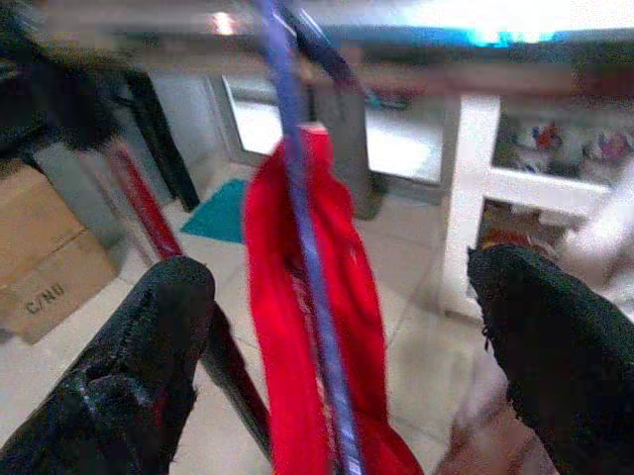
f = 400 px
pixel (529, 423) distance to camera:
8.0 cm
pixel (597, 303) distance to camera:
7.2 cm
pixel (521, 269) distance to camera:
8.8 cm
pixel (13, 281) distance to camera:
108.0 cm
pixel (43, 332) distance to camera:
118.1 cm
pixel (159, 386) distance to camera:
6.7 cm
